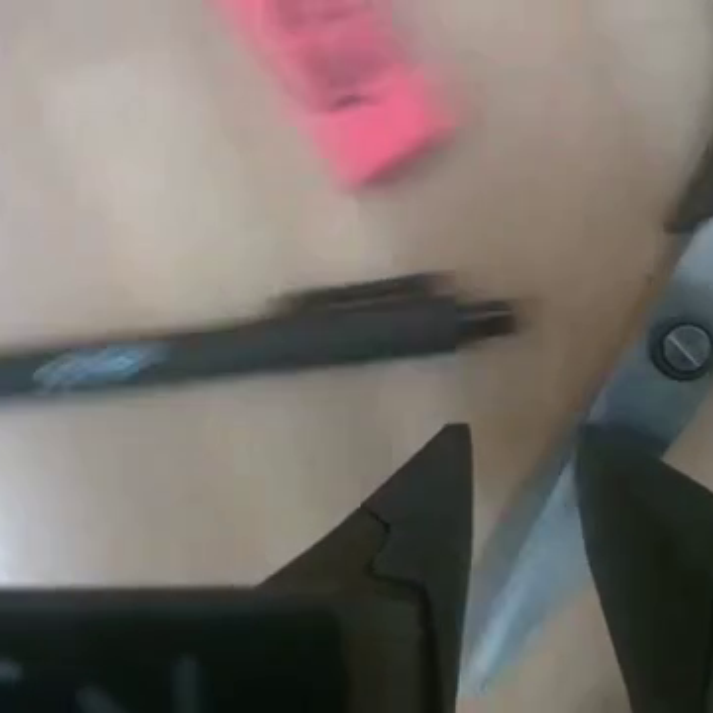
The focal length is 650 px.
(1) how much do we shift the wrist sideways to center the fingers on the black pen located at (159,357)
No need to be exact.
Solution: Seen from the wrist camera, the black pen located at (159,357) is offset from the fingertips by 6 cm left.
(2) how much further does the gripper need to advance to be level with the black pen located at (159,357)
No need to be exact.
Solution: The axial distance from the jaws to the black pen located at (159,357) is 1 cm.
